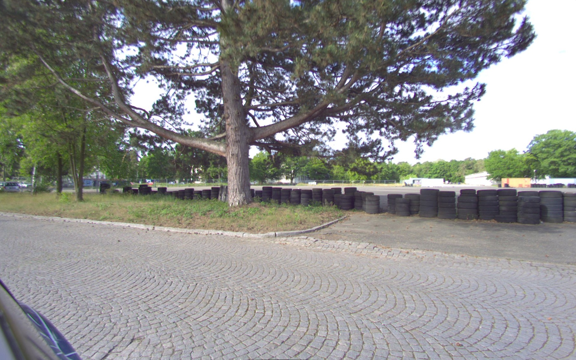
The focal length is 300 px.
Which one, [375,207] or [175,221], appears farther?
[375,207]

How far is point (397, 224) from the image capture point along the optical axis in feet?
33.4

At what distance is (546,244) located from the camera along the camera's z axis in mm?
6738

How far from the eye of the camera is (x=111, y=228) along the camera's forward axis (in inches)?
387

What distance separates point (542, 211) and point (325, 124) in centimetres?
1051

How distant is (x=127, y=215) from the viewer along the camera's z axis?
11749 mm

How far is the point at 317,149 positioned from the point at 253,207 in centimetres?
355

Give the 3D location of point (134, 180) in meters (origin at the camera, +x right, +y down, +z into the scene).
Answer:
(-11.27, 0.13, 22.69)

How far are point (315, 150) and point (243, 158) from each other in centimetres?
292

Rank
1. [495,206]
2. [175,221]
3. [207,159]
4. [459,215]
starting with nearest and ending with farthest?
1. [175,221]
2. [495,206]
3. [459,215]
4. [207,159]

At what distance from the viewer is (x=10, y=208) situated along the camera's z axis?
51.1 feet

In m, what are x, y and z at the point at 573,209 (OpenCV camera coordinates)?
(10.06, 1.04, 10.39)

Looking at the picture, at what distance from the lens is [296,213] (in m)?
10.5

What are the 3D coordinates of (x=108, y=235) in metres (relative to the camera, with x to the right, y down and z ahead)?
(-5.01, 1.56, 8.56)

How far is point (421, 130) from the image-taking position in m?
8.55

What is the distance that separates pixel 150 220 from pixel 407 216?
992cm

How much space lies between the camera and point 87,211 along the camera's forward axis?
1271 cm

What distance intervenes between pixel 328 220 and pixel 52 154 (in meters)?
19.6

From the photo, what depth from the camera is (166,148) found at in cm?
1811

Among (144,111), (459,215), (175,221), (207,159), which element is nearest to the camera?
(175,221)

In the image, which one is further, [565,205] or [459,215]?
[459,215]

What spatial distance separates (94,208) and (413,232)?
45.0ft

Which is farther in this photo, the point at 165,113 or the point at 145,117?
the point at 165,113
